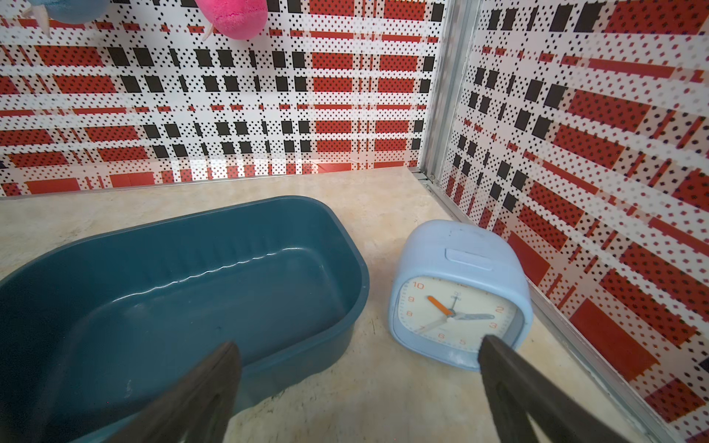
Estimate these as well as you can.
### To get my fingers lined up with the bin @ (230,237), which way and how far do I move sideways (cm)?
12.8 centimetres to the left

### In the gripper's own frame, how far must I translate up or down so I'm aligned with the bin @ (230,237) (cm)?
3.9 centimetres down

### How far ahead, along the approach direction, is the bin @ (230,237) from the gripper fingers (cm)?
15.1 centimetres

